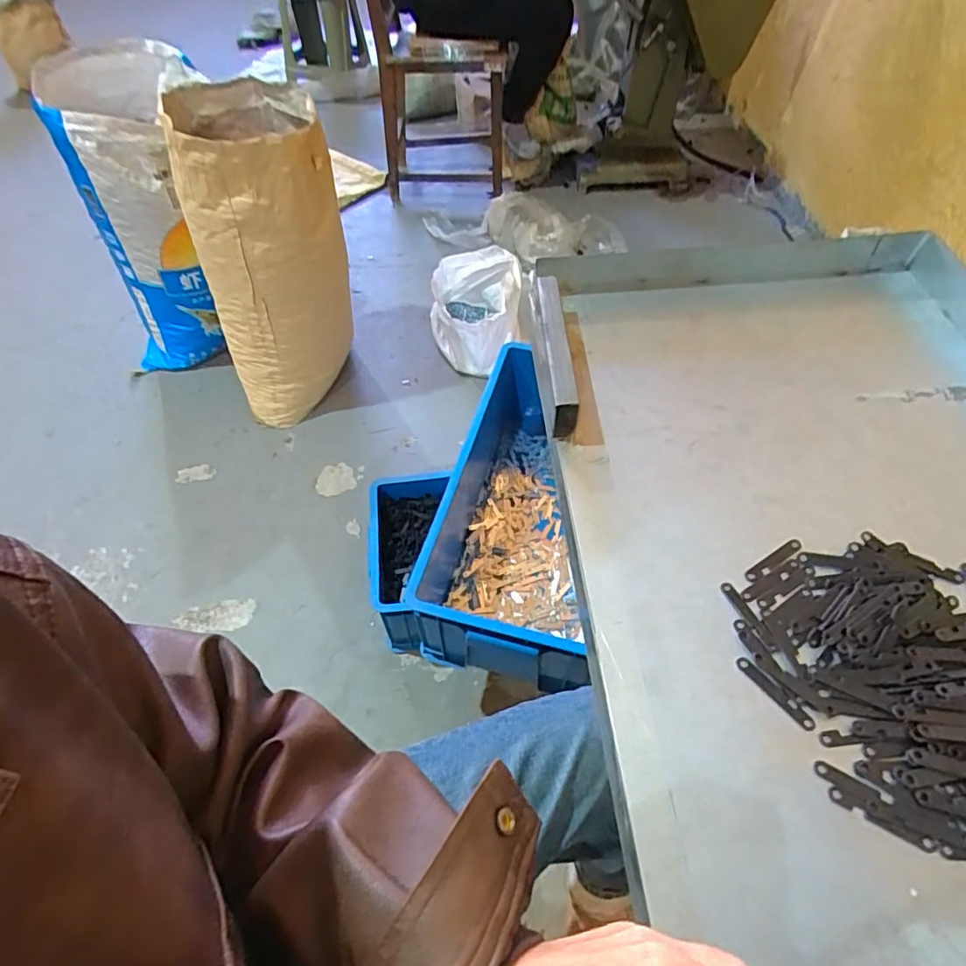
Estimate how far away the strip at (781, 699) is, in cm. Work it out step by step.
Endpoints: (739, 658), (814, 728)
Actual span ≈ 6.2 cm
Apparent span = √((814 - 739)² + (728 - 658)²) = 103 px
Focal length ≈ 580 px
Depth = focal length × actual span / apparent span = 580 × 6.2 / 103 = 34.9 cm
